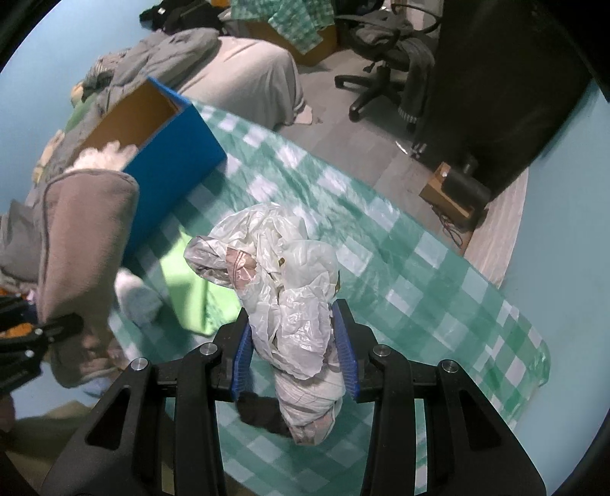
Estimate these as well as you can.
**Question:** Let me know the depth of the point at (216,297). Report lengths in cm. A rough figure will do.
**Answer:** 26 centimetres, roughly.

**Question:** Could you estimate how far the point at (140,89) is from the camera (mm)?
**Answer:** Close to 287 millimetres.

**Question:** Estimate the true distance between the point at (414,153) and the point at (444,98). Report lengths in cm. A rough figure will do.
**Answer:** Approximately 44 centimetres.

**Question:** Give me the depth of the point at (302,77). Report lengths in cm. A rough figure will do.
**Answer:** Roughly 135 centimetres.

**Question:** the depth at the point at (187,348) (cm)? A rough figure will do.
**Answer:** Approximately 25 centimetres.

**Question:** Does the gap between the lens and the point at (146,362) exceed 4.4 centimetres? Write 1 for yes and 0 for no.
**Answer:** 1

